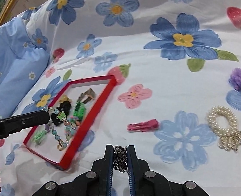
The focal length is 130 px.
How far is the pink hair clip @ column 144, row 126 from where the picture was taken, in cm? 23.6 centimetres
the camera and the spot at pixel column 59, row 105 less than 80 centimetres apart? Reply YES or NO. YES
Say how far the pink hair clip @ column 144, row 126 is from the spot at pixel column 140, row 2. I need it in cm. 48.8 centimetres
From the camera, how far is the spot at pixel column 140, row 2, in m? 0.435 metres
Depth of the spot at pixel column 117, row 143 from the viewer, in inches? 9.2 inches
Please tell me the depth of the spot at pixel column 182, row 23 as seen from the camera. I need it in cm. 42.0 centimetres
